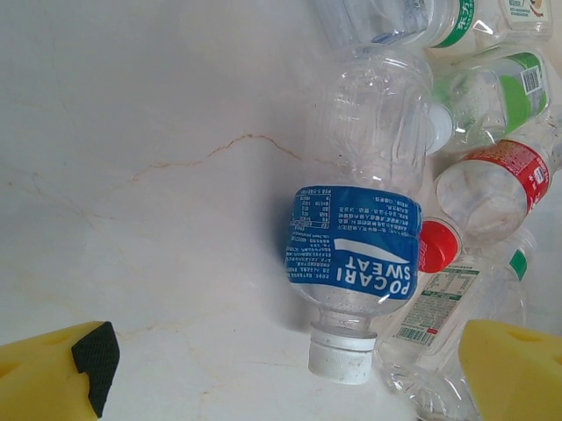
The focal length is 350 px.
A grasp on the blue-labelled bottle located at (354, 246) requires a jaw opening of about 6 centimetres.
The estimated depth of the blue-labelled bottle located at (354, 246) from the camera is 15 centimetres.
